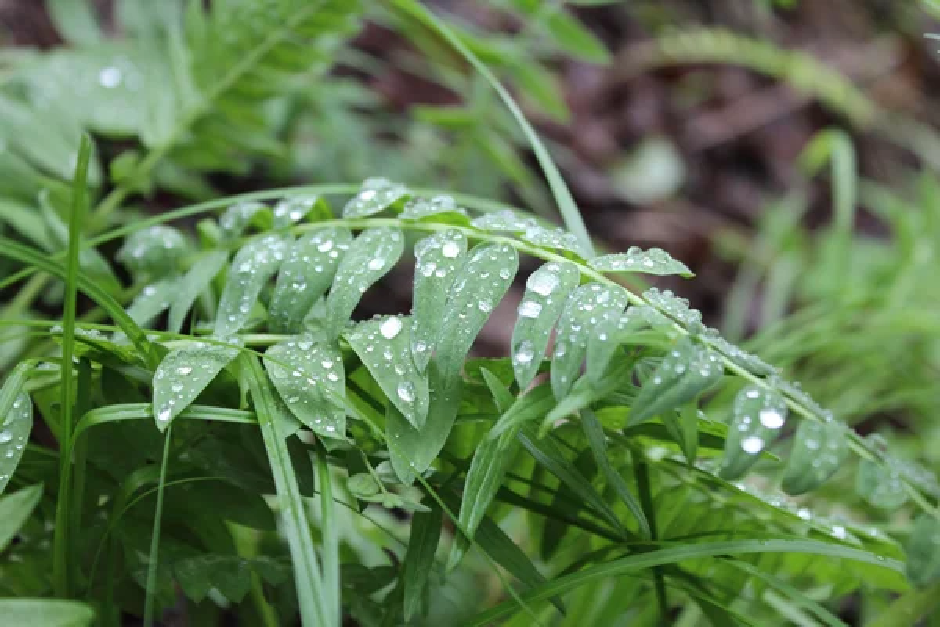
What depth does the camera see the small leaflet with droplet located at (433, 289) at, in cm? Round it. 20 cm.
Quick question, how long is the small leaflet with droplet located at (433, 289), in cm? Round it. Roughly 2 cm at its longest.
